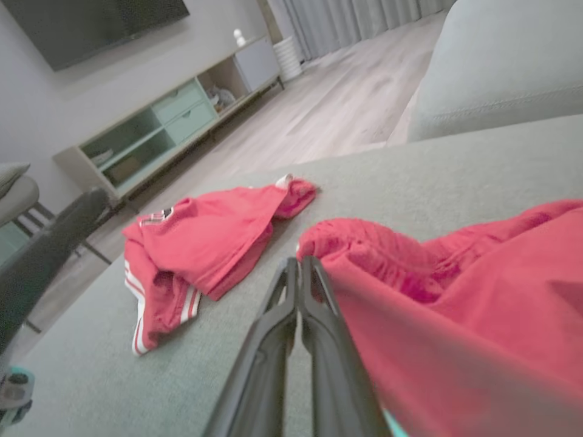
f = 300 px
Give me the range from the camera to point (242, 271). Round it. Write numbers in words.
twenty-eight centimetres
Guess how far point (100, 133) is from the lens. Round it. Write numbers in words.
one hundred seventy-nine centimetres
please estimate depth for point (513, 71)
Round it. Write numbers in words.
forty-five centimetres
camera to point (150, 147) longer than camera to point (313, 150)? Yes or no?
yes
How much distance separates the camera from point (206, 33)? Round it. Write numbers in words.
two hundred seventy-three centimetres
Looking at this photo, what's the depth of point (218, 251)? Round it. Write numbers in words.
twenty-nine centimetres
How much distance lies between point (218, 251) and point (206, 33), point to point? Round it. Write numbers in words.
three hundred two centimetres
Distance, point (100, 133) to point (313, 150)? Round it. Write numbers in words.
one hundred twenty-seven centimetres
